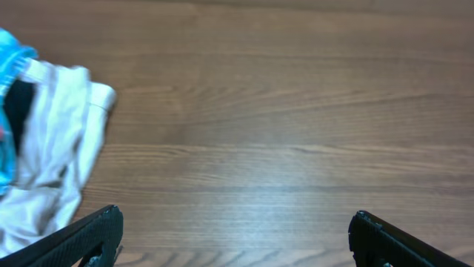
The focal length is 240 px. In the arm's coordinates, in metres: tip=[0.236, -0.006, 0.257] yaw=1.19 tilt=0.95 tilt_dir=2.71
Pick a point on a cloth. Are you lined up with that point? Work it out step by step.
Cloth: pixel (72, 101)
Spot straight below the gripper: (221, 249)
Gap right in the image ≈ -0.232 m
Gap up in the image ≈ 0.194 m
Image right, in the arm's axes = (cos(yaw), sin(yaw)) = (cos(1.19), sin(1.19)) = (0.372, 0.928)
Image up, in the arm's axes = (-sin(yaw), cos(yaw)) = (-0.928, 0.372)
Move = gap right × image right + gap up × image up = -0.232 × (0.372, 0.928) + 0.194 × (-0.928, 0.372) = (-0.266, -0.143) m
New position = tip + move = (0.236, -0.006) + (-0.266, -0.143) = (-0.030, -0.149) m
Length of the move = √((-0.266)² + (-0.143)²) = 0.302 m
Lined up (within 0.02 m)? 0.302 ≥ 0.02, so no
